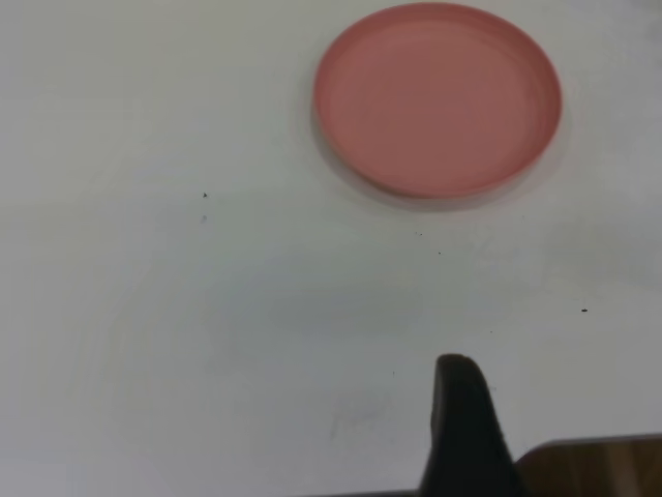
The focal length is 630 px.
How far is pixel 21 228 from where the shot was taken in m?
0.491

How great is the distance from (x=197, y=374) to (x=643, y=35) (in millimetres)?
477

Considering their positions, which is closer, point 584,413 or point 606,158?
point 584,413

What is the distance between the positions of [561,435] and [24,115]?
487 mm

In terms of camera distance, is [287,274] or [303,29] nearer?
[287,274]

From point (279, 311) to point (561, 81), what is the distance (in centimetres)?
31.2

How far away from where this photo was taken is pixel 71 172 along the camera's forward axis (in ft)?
1.681

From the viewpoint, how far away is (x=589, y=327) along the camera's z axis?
0.449 metres

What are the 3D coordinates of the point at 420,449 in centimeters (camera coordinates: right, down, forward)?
(5.4, 12.7, 41.5)

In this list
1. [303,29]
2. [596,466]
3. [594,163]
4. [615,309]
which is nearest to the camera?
[596,466]

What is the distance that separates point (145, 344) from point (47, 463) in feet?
0.314

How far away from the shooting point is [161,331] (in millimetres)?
453

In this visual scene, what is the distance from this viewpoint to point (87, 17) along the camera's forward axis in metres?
0.585

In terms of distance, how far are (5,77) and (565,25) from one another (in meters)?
0.494

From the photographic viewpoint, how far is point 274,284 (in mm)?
468

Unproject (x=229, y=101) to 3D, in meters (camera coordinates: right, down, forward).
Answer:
(-0.093, -0.131, 0.541)

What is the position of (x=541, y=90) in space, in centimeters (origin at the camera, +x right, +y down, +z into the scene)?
(16.9, -13.8, 53.2)

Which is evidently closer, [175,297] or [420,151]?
[175,297]

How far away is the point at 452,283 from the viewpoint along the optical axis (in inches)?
18.33

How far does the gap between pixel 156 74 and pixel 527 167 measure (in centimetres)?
32.3

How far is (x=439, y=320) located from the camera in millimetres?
453

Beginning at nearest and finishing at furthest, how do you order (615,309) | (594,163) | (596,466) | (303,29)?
(596,466) < (615,309) < (594,163) < (303,29)

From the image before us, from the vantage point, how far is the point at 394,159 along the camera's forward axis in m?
0.510
